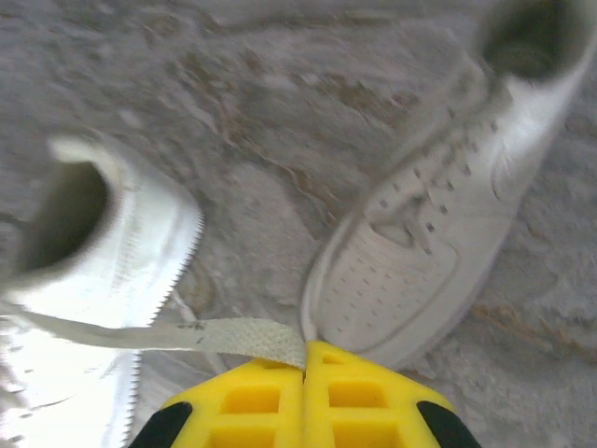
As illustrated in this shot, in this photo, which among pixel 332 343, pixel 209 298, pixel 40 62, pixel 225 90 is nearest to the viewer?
pixel 332 343

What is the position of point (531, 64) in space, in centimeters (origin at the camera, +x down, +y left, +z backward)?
(-9.1, -13.2, -20.5)

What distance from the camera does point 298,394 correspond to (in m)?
0.067

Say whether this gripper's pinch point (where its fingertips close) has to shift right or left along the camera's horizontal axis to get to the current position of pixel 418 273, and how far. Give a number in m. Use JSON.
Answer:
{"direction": "right", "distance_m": 0.067}

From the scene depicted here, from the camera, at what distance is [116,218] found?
8.70 inches

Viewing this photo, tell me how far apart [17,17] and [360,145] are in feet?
1.575

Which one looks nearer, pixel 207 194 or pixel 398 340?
pixel 398 340

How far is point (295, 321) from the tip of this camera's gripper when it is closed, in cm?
18.2

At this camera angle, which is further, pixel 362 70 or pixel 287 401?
pixel 362 70

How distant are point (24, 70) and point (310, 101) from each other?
0.351 metres

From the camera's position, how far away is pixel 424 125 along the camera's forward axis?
0.214m

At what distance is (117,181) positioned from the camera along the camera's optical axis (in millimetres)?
221

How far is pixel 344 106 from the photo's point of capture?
32.8cm

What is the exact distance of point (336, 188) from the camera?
0.992ft

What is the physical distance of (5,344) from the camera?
7.72 inches

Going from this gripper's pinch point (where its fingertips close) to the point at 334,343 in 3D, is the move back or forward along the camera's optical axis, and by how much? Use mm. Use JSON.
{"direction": "forward", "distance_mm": 120}

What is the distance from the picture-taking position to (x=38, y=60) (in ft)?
1.399

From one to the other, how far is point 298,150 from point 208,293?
0.470ft

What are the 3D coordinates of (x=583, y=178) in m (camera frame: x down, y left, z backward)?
(-0.034, -0.212, -0.269)

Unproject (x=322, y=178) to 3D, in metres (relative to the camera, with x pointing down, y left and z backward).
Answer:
(-0.038, -0.019, -0.308)

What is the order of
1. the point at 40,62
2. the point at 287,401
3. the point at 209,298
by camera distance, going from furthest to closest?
the point at 40,62 → the point at 209,298 → the point at 287,401

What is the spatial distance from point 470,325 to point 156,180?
239 millimetres

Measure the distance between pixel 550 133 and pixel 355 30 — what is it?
0.713 feet

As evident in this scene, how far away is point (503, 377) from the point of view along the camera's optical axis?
0.772 ft

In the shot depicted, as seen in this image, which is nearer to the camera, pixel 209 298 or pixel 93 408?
pixel 93 408

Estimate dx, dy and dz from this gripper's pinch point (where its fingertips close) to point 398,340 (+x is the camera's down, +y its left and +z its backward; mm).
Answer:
(33, -58, -122)

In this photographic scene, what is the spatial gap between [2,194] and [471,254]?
0.434m
